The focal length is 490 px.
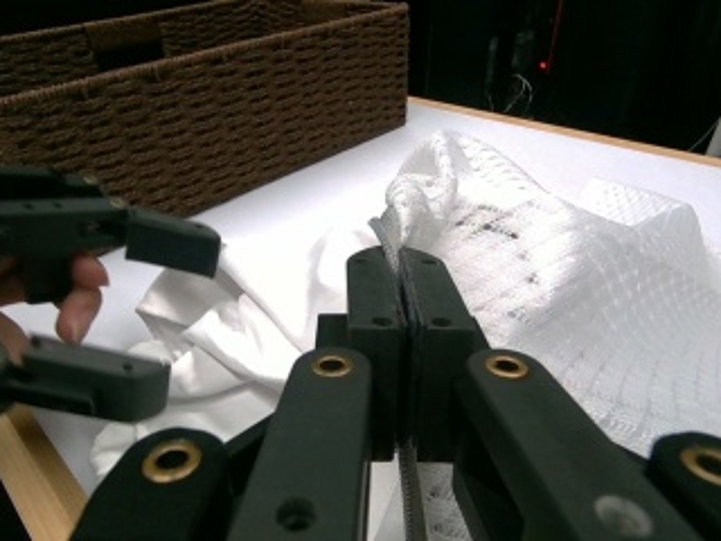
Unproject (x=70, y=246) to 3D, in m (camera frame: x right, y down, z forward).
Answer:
(-0.118, -0.010, 0.196)

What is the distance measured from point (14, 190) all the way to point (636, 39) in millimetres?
1670

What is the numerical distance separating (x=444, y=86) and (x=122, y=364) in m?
1.726

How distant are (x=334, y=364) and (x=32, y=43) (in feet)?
1.878

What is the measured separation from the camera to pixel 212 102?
1.221 feet

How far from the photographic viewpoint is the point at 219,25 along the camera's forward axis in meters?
0.608

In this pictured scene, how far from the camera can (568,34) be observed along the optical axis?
1.658 meters

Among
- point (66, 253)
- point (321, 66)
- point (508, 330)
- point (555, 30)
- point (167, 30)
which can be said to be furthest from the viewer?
point (555, 30)

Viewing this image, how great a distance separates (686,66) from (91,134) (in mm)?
1798

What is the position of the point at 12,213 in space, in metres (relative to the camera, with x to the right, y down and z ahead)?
(-0.131, -0.022, 0.180)

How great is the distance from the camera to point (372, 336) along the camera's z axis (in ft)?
0.262

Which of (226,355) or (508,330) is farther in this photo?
(226,355)

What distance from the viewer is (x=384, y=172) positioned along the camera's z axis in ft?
1.467

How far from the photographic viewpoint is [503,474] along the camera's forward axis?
0.059 m

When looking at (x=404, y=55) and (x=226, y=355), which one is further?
(x=404, y=55)

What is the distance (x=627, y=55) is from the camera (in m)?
1.457

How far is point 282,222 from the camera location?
15.25 inches

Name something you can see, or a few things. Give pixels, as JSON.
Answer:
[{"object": "mesh laundry bag", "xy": [593, 280]}]
